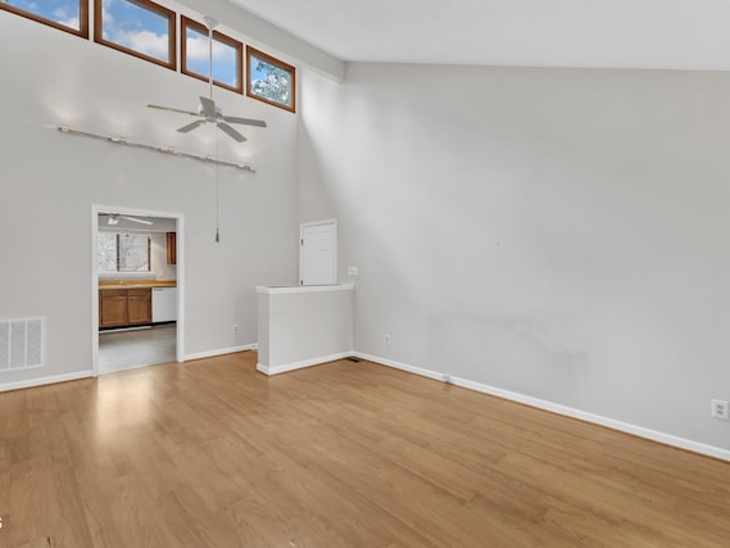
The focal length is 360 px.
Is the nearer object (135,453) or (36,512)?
(36,512)

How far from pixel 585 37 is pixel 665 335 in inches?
90.8

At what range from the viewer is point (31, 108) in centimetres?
405

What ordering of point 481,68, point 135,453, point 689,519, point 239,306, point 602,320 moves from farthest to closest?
point 239,306
point 481,68
point 602,320
point 135,453
point 689,519

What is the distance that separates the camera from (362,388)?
4.05 meters

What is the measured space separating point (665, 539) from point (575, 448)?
36.2 inches

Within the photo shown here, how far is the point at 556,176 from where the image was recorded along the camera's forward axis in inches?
132

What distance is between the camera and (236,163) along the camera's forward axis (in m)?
5.65

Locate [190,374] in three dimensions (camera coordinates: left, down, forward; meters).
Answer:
(2.18, 1.25, 4.57)

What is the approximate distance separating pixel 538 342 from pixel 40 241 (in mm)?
5432

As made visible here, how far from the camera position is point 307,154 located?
6181 mm

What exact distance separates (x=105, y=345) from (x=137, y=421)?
3732 millimetres

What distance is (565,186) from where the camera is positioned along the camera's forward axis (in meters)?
3.29

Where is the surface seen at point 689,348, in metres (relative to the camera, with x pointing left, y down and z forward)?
(-2.46, 0.56, 2.70)

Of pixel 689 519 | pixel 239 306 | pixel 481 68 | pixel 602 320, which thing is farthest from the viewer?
pixel 239 306

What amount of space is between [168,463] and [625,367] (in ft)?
11.8

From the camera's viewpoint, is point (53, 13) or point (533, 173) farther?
point (53, 13)

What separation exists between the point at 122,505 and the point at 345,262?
3.89 meters

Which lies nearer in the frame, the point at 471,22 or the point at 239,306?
the point at 471,22

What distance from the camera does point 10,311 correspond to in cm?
396

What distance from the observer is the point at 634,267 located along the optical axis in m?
2.93

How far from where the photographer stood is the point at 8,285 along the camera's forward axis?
155 inches

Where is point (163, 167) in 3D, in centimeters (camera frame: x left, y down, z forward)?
(273, -145, 497)
